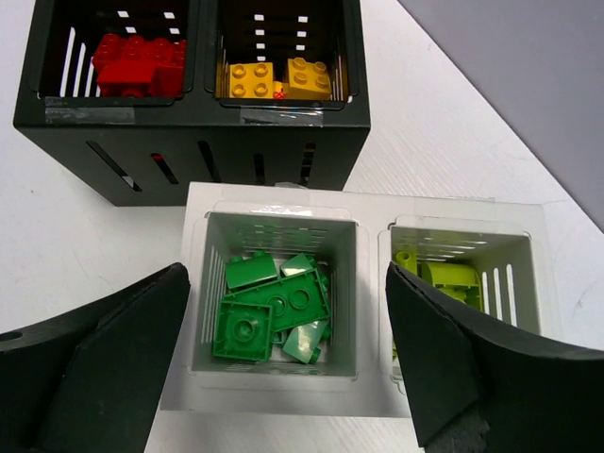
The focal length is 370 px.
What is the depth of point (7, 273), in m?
0.291
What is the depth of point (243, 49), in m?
0.269
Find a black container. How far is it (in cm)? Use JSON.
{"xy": [190, 152], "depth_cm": 22.1}
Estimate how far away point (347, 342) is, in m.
0.189
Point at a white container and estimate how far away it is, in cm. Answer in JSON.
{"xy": [368, 215], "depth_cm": 18.8}
